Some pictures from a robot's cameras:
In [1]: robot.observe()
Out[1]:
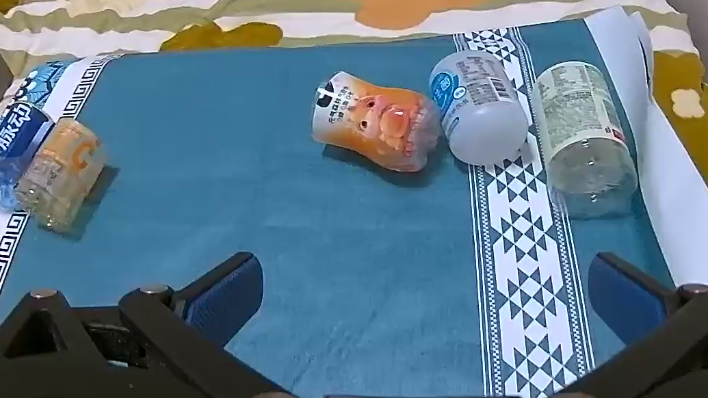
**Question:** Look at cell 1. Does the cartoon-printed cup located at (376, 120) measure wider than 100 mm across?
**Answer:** no

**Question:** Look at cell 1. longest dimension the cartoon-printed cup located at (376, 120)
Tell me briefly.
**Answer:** Looks like 96 mm.

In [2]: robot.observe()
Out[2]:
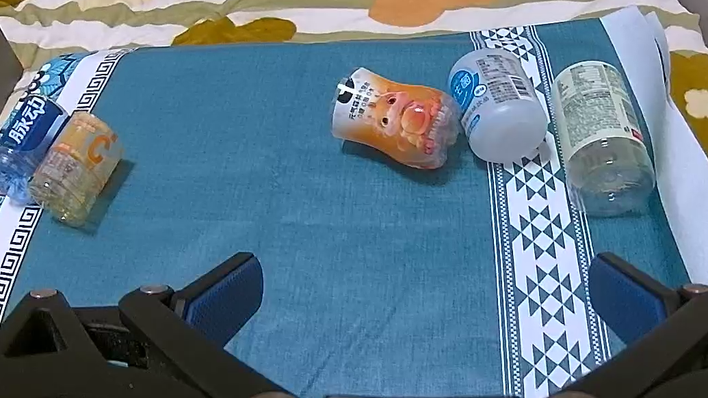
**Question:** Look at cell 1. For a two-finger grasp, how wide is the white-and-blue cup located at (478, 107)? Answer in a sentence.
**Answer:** It measures about 58 mm.

